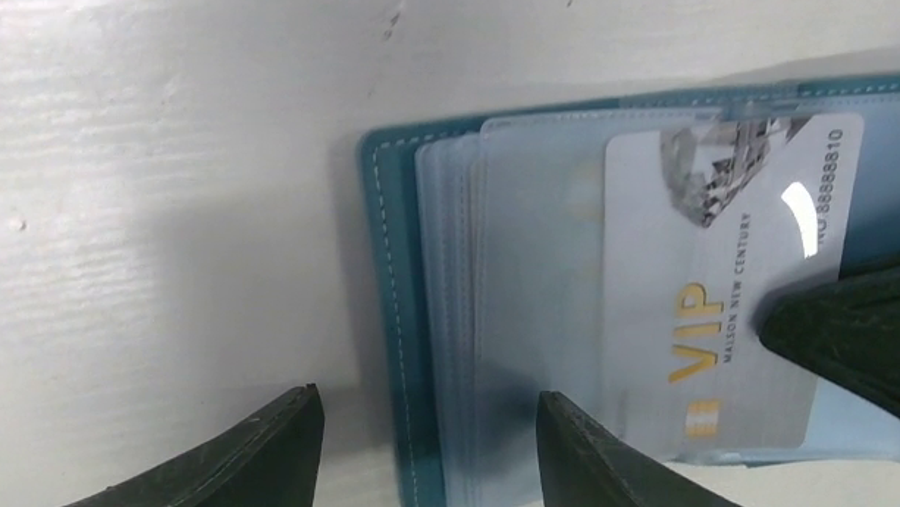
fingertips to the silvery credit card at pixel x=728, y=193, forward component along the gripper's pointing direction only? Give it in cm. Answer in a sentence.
Along the gripper's pointing direction, the silvery credit card at pixel x=728, y=193 lies ahead of the fingertips by 3.0 cm.
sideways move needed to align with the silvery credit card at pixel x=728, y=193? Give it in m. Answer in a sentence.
To be in line with the silvery credit card at pixel x=728, y=193, the fingertips should slide 0.065 m to the right.
